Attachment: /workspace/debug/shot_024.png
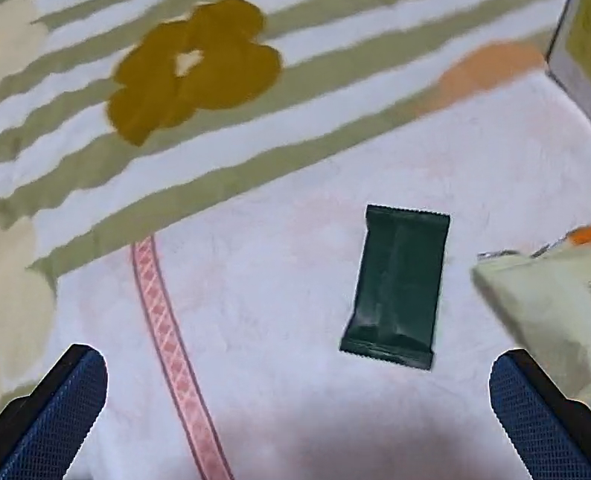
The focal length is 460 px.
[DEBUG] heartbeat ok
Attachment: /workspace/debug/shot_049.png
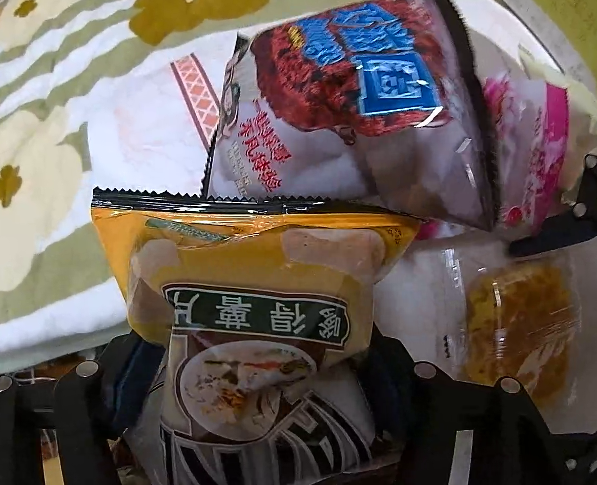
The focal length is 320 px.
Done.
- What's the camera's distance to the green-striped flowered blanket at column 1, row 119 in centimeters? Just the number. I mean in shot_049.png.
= 32.5
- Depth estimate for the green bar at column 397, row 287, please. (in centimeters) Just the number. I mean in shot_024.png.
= 25.8
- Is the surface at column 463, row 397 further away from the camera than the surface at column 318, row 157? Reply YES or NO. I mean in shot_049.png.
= NO
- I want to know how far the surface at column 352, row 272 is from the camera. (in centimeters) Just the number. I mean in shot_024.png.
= 26.8
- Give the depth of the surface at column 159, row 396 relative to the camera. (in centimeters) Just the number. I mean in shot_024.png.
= 24.1
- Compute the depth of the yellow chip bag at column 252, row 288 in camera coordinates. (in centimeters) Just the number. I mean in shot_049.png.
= 7.4
